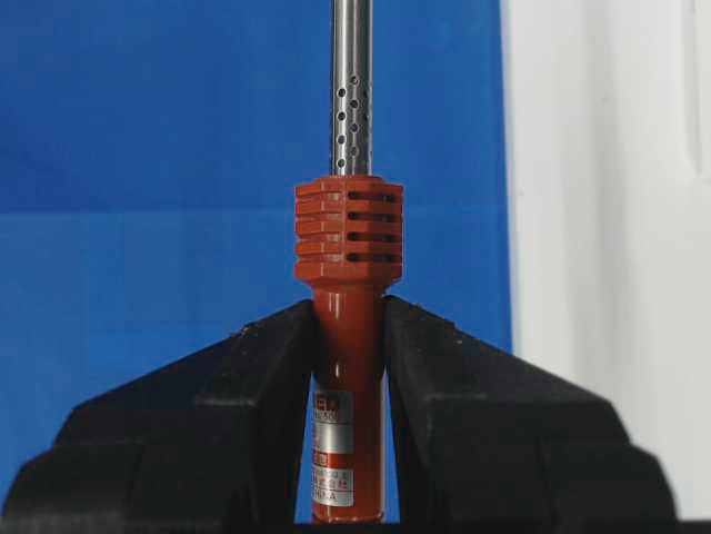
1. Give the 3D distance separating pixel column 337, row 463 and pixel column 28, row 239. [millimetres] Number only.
246
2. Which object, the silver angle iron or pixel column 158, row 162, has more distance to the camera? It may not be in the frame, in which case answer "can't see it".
can't see it
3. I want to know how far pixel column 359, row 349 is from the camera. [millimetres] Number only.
152
